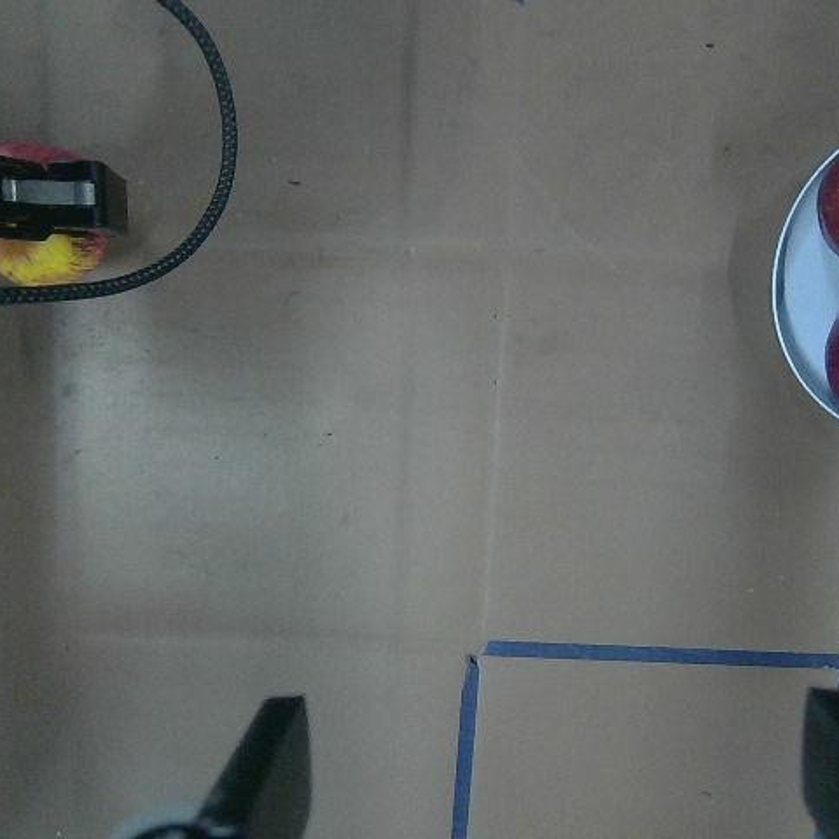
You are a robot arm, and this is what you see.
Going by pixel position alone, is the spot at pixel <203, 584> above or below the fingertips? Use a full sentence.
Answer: In the image, the spot at pixel <203, 584> is above the fingertips.
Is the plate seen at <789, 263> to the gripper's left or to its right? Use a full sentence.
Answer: Measured against the claw, the plate seen at <789, 263> lies right.
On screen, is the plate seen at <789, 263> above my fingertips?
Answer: Yes.
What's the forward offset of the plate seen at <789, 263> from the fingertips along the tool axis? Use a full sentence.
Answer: The plate seen at <789, 263> lies ahead of the gripper tips, along the gripper axis, by 30.8 centimetres.
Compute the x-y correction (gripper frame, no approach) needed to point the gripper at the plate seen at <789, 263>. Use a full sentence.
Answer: To center the plate seen at <789, 263> on the tool axis, the gripper moves 15.5 centimetres to the right and 11.9 centimetres up.
